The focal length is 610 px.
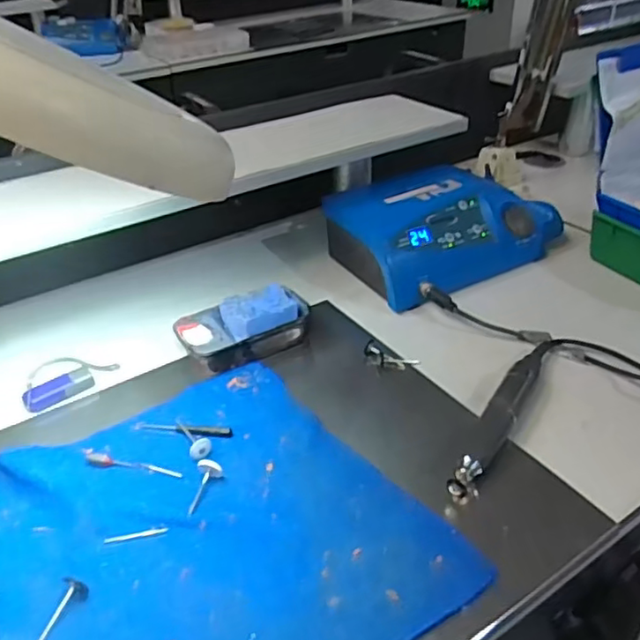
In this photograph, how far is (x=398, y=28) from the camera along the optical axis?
246.1 cm

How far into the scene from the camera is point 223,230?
82.4 cm

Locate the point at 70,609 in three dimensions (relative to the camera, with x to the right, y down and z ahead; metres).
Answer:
(-0.156, 0.181, 0.382)

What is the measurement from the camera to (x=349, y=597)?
1.274ft

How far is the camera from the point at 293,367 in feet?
1.946

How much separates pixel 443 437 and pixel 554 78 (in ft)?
2.068

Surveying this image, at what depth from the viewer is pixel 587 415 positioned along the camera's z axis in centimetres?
52.4

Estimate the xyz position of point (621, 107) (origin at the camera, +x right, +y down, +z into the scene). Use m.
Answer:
(0.323, -0.228, 0.655)

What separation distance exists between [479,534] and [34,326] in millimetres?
511

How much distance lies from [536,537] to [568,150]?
2.646 ft

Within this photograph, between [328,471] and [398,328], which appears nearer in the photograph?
[328,471]

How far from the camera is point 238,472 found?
18.61 inches

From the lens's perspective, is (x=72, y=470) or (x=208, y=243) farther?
(x=208, y=243)

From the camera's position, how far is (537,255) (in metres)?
0.740

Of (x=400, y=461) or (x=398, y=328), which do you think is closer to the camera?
(x=400, y=461)

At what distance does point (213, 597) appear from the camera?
0.391 metres

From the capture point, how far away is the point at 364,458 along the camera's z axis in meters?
0.485

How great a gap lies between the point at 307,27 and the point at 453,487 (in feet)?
6.631

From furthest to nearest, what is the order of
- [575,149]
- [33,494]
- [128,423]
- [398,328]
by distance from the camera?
[575,149] → [398,328] → [128,423] → [33,494]

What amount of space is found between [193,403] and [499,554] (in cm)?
28.0

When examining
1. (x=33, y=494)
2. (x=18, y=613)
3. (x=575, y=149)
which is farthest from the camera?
(x=575, y=149)

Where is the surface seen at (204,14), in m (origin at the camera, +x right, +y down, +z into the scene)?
(-0.409, -1.087, 2.173)

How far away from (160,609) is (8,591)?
0.336ft
